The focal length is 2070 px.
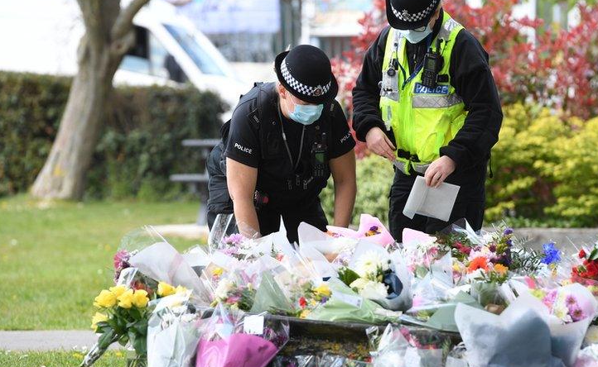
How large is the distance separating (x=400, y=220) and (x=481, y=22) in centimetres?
976

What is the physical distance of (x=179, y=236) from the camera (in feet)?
71.1

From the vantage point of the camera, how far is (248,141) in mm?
9328

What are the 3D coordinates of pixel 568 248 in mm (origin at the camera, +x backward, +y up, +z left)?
(-12502, -393, -1629)

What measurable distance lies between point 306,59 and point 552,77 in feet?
36.6

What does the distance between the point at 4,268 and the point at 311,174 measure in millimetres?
8273

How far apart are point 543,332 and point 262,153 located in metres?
3.35

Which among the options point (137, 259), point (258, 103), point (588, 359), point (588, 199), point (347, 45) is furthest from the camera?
point (347, 45)

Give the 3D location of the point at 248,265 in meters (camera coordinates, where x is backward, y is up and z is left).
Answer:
(-7.82, -0.31, 0.19)

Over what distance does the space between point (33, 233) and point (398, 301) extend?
15718mm

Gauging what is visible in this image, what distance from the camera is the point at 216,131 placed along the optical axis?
1260 inches

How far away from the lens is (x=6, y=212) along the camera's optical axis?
26.6m

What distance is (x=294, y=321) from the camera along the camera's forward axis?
23.5 feet

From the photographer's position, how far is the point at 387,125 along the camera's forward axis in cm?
974

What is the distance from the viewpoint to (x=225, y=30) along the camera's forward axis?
46.0 meters

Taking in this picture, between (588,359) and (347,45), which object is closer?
(588,359)

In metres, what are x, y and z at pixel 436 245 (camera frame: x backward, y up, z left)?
(-8.42, -0.25, -0.56)

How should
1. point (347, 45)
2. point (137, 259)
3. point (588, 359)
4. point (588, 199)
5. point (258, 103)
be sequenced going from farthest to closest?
point (347, 45) > point (588, 199) > point (258, 103) > point (137, 259) > point (588, 359)

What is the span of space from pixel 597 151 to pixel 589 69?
12.2ft

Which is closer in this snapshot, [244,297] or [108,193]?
[244,297]

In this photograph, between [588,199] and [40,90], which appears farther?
[40,90]

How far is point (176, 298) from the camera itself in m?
7.43

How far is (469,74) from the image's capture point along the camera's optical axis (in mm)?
9211
